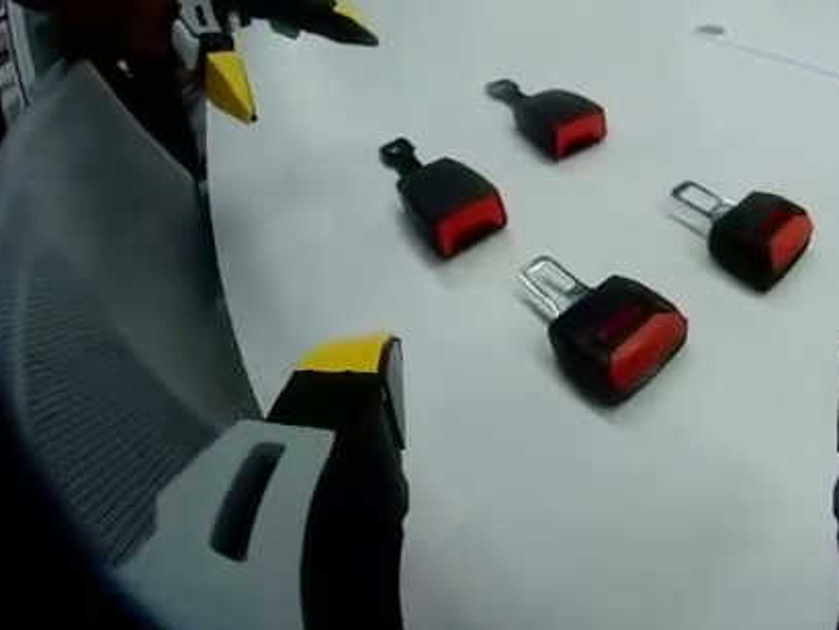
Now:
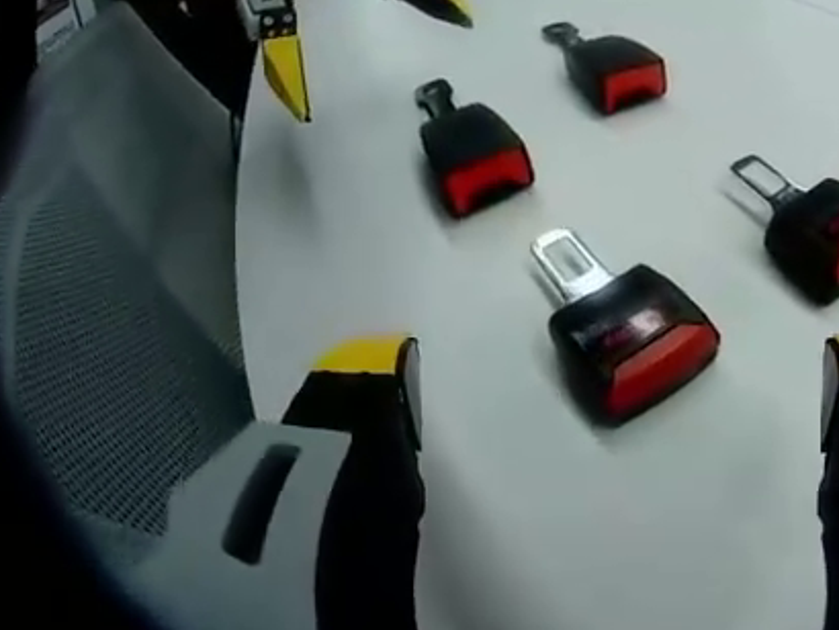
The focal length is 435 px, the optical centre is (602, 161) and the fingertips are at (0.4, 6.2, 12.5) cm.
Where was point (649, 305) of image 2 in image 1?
[630, 302]
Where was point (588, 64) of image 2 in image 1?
[537, 117]
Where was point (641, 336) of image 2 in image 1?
[630, 325]
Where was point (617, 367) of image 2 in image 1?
[613, 352]
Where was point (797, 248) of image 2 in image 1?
[735, 250]
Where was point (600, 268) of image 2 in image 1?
[579, 285]
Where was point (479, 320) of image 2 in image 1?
[482, 340]
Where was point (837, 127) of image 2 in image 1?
[758, 152]
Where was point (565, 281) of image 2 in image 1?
[553, 299]
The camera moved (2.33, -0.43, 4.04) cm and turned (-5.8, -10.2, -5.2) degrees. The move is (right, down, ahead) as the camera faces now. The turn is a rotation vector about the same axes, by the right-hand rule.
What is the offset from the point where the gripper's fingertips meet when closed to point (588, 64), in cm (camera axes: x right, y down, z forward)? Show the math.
Match in image 1: (537, 117)
Lens distortion: small
Corrected for the turn = (537, 117) rotated by (5.8, 10.2, 5.2) degrees = (621, 70)
Parallax in x = 621 - 588 = 33 px
Pixels from centre = 621 - 602 = 19 px
Depth = (focal length · move right - pixels from centre · move ahead) / parallax = (435 · 2.33 - 19 · 4.04) / 33 = (1013.55 - 76.76) / 33 = 936.79 / 33 = 28.4 cm
Right of the camera = (x - centre x) · depth / focal length = (588 - 602) · 28.4 / 435 = -0.9 cm
Down from the camera = (y - centre y) · depth / focal length = (64 - 161) · 28.4 / 435 = -6.3 cm
From the fingertips = (right, down, depth) - fingertips = (-0.9, -6.3, 28.4) - (0.4, 6.2, 12.5) = (-1.3, -12.5, 15.9) cm
Between the fingers? no
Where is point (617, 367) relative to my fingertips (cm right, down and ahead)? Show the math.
Match in image 1: (613, 352)
Lens distortion: significant, but it mostly cancels in the depth
Corrected for the turn = (613, 352) rotated by (5.8, 10.2, 5.2) degrees = (674, 308)
Parallax in y = 308 - 367 = -59 px
Pixels from centre = 308 - 161 = 147 px
Depth = (focal length · move down - pixels from centre · move ahead) / parallax = (435 · (-0.43) - 147 · 4.04) / (-59) = (-187.05 - 593.88) / (-59) = -780.93 / (-59) = 13.2 cm
Right of the camera ≈ 0.5 cm
Down from the camera ≈ 6.8 cm
From the fingertips = (right, down, depth) - fingertips = (0.5, 6.8, 13.2) - (0.4, 6.2, 12.5) = (0.1, 0.6, 0.7) cm
Between the fingers? maybe
